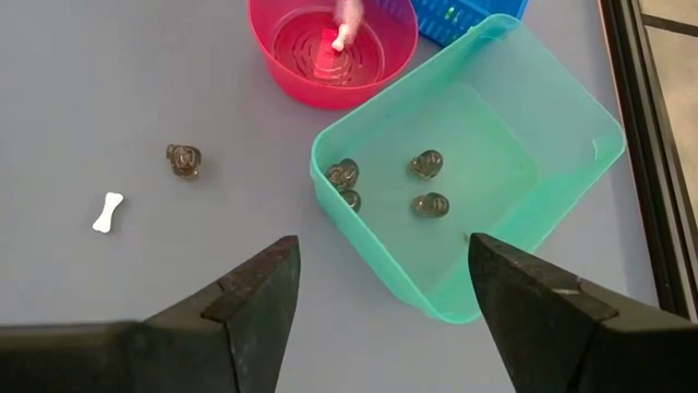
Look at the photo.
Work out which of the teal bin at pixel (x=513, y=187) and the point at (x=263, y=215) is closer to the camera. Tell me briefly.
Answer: the point at (x=263, y=215)
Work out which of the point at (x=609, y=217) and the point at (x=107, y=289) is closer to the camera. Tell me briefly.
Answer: the point at (x=107, y=289)
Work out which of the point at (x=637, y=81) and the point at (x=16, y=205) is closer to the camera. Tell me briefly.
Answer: the point at (x=16, y=205)
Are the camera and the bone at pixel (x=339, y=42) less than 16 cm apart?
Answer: No
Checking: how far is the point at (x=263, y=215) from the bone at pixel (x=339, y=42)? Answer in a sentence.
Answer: I get 15.0 cm.
